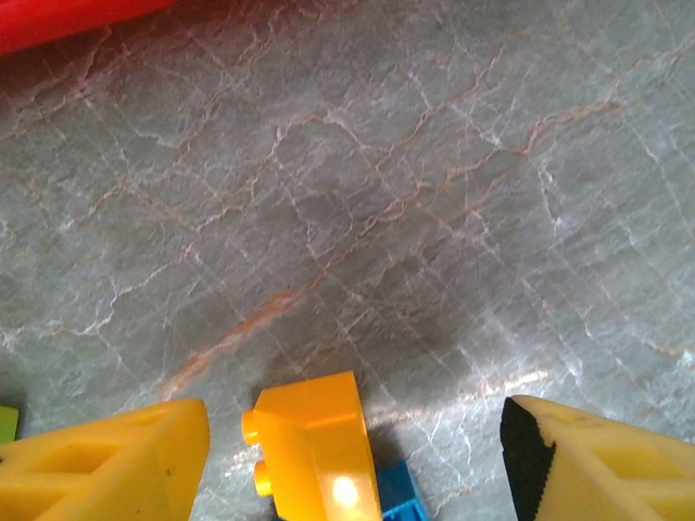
If you measured straight from the orange brick at column 310, row 445 to the spot at pixel column 384, row 71 with a ruler, what would you get?
about 0.104 metres
the depth at the spot at pixel column 355, row 288?
about 0.129 metres
I wonder if the spot at pixel column 382, row 475 is further away from the camera than the orange brick at column 310, row 445. (Y/N)
Y
what is distance of the spot at pixel column 465, row 72 to the camera
about 0.125 metres
